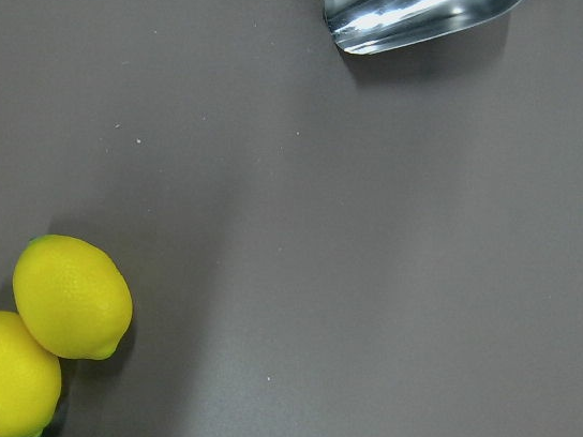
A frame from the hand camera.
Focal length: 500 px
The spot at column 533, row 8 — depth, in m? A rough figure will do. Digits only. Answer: 0.38
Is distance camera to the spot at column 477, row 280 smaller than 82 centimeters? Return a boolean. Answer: true
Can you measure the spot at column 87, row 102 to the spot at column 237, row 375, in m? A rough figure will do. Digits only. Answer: 0.23
